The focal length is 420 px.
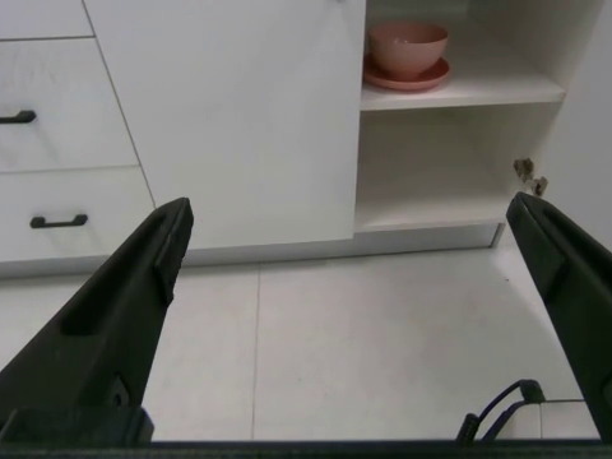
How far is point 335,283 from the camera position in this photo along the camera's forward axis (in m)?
0.907

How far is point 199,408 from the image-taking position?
28.74 inches

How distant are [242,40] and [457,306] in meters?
0.641

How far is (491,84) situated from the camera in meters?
0.736

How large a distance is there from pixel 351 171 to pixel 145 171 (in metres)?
0.361

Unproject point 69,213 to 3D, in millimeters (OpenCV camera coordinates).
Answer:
(-435, -29, 794)

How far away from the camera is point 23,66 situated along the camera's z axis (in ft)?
2.061

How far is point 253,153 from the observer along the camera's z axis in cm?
73.3

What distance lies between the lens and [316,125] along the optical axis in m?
0.707

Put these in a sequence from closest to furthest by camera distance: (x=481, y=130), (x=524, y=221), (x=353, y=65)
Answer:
(x=524, y=221)
(x=353, y=65)
(x=481, y=130)

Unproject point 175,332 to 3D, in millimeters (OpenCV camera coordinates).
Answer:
(-257, 204, 841)

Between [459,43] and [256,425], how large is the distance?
847 millimetres

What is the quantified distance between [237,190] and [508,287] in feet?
1.983

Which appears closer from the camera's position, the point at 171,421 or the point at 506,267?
the point at 171,421

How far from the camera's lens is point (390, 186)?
956 mm

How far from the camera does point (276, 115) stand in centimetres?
69.1

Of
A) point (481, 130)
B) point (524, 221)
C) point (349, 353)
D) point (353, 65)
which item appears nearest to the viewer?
point (524, 221)

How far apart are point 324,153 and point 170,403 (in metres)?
0.515

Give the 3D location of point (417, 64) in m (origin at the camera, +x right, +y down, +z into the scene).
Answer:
(0.194, -0.284, 0.716)

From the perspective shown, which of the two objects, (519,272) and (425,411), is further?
(519,272)

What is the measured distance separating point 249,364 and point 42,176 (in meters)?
0.491

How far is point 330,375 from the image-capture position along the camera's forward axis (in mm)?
762

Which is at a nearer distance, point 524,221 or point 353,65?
point 524,221
